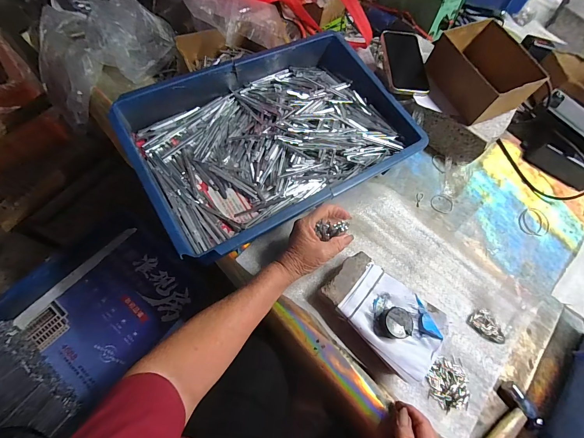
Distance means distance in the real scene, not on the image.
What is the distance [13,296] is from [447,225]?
31.49 inches

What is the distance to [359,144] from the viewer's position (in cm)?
50.6

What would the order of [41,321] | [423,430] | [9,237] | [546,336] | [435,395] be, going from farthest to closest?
[9,237] > [41,321] > [546,336] > [435,395] > [423,430]

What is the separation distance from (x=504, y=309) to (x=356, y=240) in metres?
0.244

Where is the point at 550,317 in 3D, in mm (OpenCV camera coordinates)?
(413, 156, 472)

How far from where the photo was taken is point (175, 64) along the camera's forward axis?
0.571 meters

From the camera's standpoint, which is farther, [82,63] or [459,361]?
[82,63]

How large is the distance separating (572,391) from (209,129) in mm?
659

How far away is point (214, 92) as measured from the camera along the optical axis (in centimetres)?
51.4

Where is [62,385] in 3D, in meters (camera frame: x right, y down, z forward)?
(-0.421, 0.305, 0.544)

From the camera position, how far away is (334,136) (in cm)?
50.2

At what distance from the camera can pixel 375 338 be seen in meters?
0.388

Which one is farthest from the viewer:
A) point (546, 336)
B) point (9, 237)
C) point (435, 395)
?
point (9, 237)

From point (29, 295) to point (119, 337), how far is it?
0.612ft

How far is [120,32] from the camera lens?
0.507 meters

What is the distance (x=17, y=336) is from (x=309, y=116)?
2.227 ft

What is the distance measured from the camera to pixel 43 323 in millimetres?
590

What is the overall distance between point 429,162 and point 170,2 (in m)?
0.580

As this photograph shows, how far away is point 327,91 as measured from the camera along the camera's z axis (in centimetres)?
53.8

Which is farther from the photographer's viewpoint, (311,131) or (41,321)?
(41,321)

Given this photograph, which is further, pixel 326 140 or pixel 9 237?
pixel 9 237

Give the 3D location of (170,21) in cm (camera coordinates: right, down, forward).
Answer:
(-23.5, -38.1, 57.0)

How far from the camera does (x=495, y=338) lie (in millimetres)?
446
